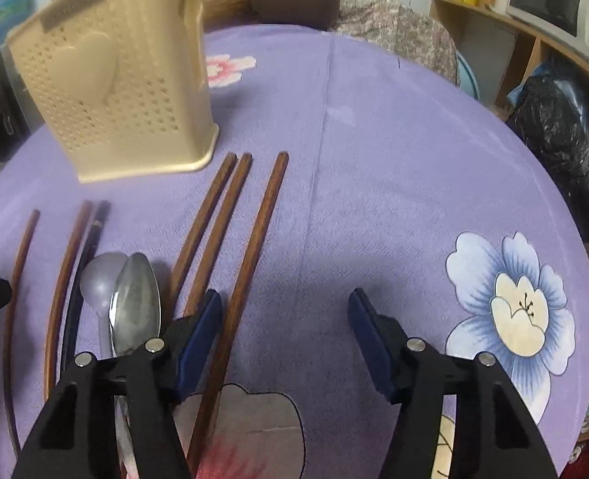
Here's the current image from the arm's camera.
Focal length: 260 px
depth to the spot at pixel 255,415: 9.6 centimeters.
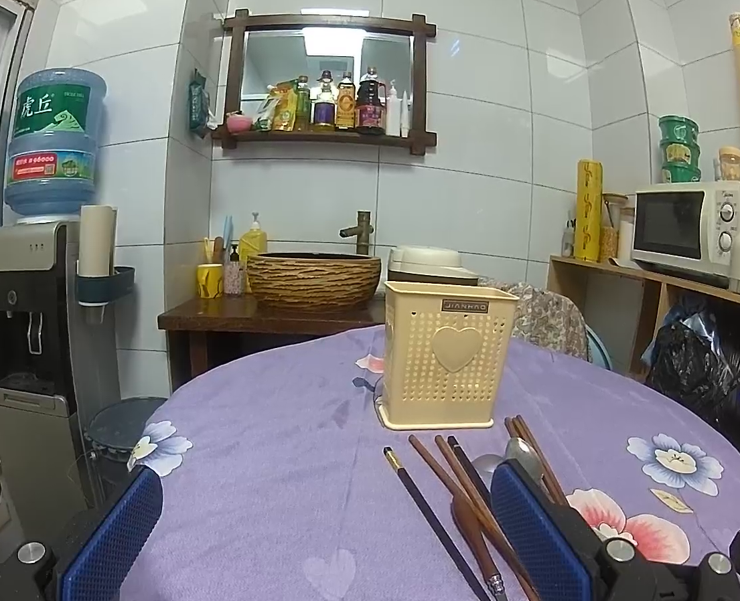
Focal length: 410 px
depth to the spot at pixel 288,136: 129.7 centimeters.
